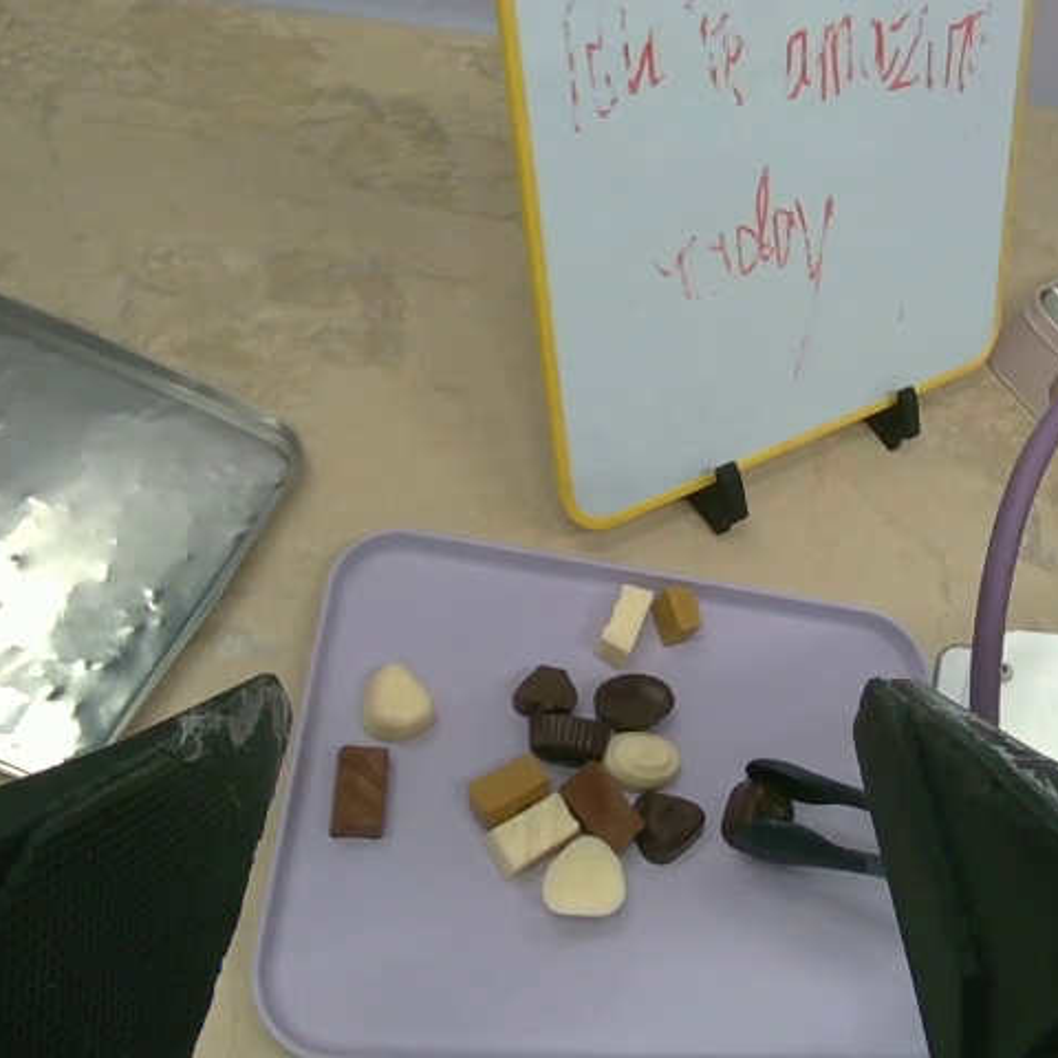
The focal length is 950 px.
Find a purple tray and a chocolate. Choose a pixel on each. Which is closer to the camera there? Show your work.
Purple tray: at (424, 959), depth ~ 36.4 cm
Chocolate: at (631, 695), depth ~ 42.6 cm
Depths: 36.4 < 42.6
Closer: purple tray
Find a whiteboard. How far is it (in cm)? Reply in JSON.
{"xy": [768, 142], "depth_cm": 44.6}
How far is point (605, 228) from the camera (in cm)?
40.7
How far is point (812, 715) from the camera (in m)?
0.474
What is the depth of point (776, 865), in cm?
42.9
